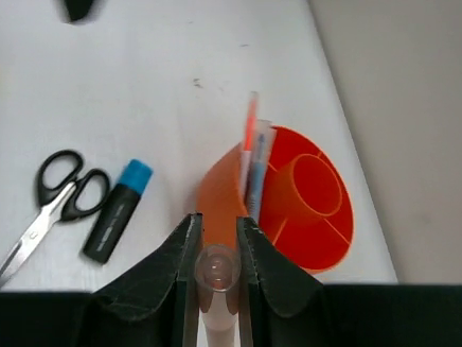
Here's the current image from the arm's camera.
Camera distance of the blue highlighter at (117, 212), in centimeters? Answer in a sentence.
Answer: The blue highlighter at (117, 212) appears at a camera distance of 37.7 centimeters.
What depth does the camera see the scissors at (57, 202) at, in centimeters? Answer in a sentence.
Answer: The distance from the camera to the scissors at (57, 202) is 36.2 centimeters.
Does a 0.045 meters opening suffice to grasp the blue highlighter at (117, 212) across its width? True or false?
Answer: True
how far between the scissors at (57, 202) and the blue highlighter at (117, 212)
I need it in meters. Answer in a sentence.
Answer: Going straight from the scissors at (57, 202) to the blue highlighter at (117, 212) covers 0.052 meters.
